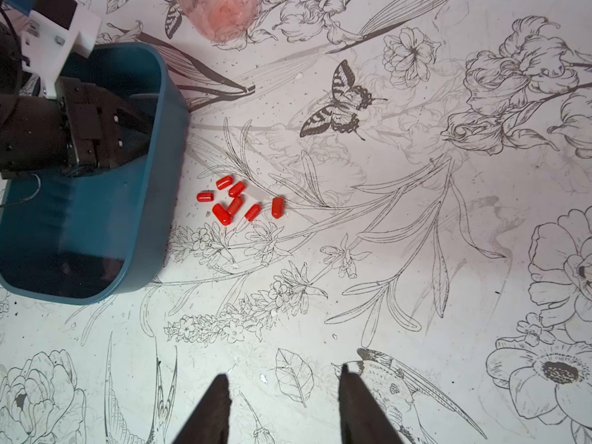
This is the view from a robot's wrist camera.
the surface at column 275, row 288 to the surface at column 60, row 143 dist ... 21.9 cm
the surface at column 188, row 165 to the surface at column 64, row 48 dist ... 13.8 cm
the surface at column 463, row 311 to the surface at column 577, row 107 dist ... 19.6 cm
